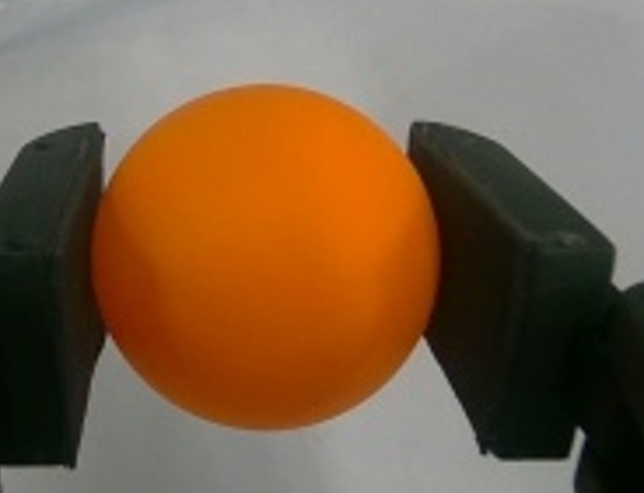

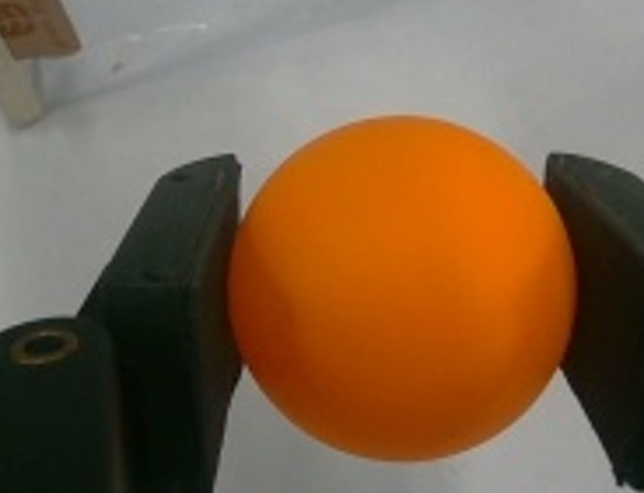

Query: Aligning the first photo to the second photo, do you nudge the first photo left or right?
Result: Right
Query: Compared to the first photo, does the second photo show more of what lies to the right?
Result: No
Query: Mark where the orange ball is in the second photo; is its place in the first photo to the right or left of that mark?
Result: Left
